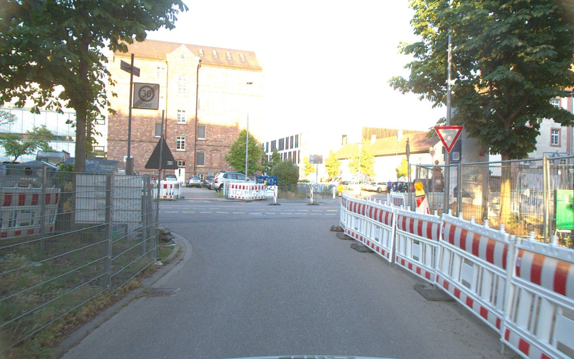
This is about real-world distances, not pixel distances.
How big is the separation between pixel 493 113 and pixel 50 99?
11.2 metres

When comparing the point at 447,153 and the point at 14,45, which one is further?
the point at 447,153

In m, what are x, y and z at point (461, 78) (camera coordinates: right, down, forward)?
(5.14, -2.82, 14.60)

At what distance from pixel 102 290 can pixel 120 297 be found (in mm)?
323

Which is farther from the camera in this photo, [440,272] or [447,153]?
[447,153]

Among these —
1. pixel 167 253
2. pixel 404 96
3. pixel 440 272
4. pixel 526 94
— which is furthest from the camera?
pixel 404 96

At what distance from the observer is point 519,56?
12.1 meters

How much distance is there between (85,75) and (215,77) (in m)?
64.1

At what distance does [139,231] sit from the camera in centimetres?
771

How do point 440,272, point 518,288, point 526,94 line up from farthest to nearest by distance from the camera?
point 526,94 > point 440,272 > point 518,288

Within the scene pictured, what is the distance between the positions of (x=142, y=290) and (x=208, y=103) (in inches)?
2634

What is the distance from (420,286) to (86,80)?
748 cm

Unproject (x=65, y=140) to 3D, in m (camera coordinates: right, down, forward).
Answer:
(-30.84, -4.63, 65.64)

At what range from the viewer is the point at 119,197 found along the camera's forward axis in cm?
707

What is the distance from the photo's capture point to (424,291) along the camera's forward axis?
7.35 metres

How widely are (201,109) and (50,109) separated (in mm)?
62410

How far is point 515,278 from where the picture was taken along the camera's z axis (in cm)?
476

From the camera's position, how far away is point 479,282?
5.71 meters

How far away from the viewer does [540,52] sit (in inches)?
457

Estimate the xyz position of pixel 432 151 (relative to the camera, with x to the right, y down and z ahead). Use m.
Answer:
(19.18, -3.24, 65.85)

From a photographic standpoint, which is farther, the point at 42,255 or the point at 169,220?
the point at 169,220

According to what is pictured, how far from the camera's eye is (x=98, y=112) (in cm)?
978

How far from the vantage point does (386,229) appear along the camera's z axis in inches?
384
